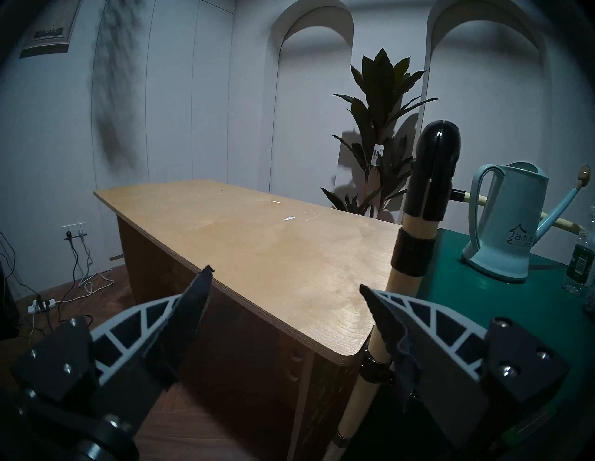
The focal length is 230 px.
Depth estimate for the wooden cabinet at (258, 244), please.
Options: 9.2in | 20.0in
20.0in
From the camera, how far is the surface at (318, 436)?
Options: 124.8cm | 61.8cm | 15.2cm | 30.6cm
61.8cm
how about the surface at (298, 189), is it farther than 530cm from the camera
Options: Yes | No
No
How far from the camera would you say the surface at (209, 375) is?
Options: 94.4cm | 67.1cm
94.4cm
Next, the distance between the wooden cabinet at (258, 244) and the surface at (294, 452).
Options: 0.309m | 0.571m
0.571m
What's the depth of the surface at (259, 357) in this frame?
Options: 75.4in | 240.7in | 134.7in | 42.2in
42.2in
